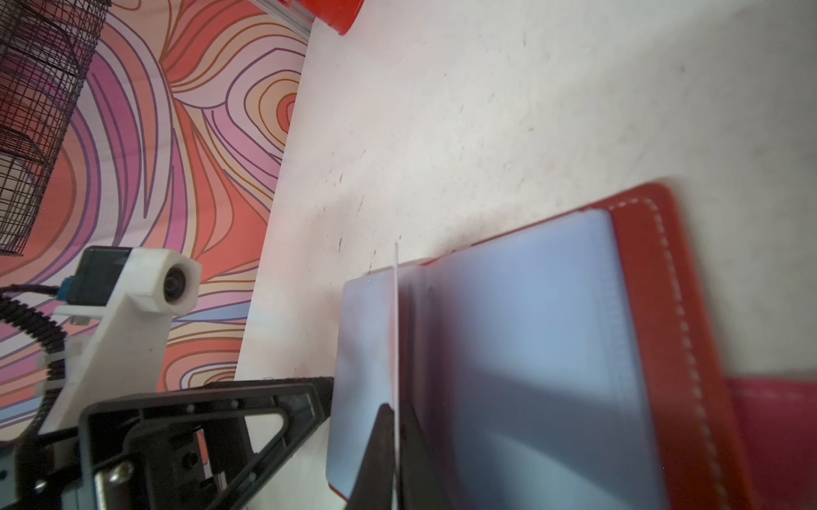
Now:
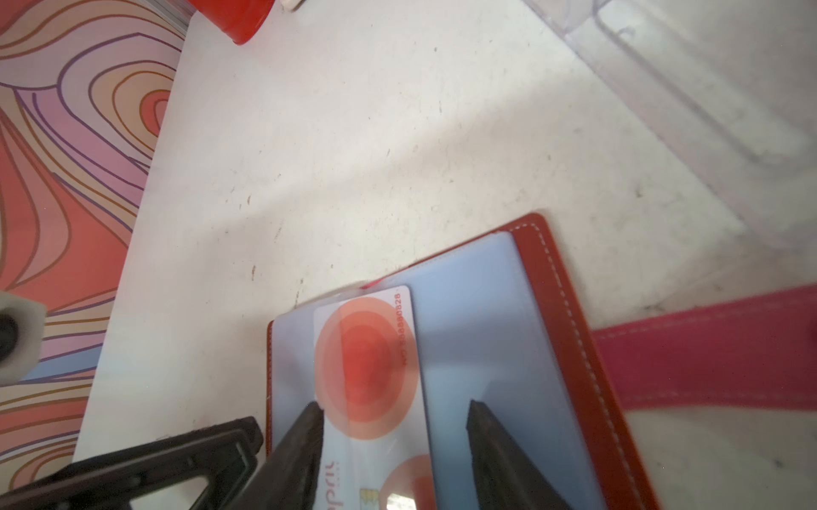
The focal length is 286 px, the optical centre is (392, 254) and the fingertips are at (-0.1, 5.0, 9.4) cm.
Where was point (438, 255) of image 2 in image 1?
[504, 235]
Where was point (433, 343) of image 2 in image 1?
[489, 329]
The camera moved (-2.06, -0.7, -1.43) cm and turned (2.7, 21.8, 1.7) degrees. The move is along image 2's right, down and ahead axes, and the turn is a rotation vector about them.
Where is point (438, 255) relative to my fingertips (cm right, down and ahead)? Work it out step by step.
Match in image 1: (504, 235)
Lens distortion: small
Without the rotation = (504, 235) rotated by (-2.7, -21.8, -1.7) degrees = (389, 248)
Disparity in x = 389 − 438 = -49 px
Pixels from centre = 389 − 392 = -3 px
Depth = (focal length × move right − pixels from centre × move ahead) ÷ disparity = (286 × (-2.06) − (-3) × (-1.43)) ÷ (-49) = (-589.16 − 4.29) ÷ (-49) = -593.45 ÷ (-49) = 12.1 cm
Right of the camera = (x − centre x) × depth ÷ focal length = (438 − 392) × 12.1 ÷ 286 = 1.9 cm
Down from the camera = (y − centre y) × depth ÷ focal length = (255 − 254) × 12.1 ÷ 286 = 0.0 cm
From the fingertips = (right, down, depth) − fingertips = (1.9, 0.0, 12.1) − (-0.1, 5.0, 9.4) = (2.0, -5.0, 2.7) cm
Between the fingers? no
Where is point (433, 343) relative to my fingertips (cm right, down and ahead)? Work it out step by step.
Match in image 1: (489, 329)
Lens distortion: small
Without the rotation = (489, 329) rotated by (-2.7, -21.8, -1.7) degrees = (379, 338)
Disparity in x = 379 − 433 = -54 px
Pixels from centre = 379 − 392 = -13 px
Depth = (focal length × move right − pixels from centre × move ahead) ÷ disparity = (286 × (-2.06) − (-13) × (-1.43)) ÷ (-54) = (-589.16 − 18.59) ÷ (-54) = -607.75 ÷ (-54) = 11.3 cm
Right of the camera ≈ 1.6 cm
Down from the camera ≈ 3.3 cm
From the fingertips = (right, down, depth) − fingertips = (1.6, 3.3, 11.3) − (-0.1, 5.0, 9.4) = (1.7, -1.7, 1.9) cm
Between the fingers? no
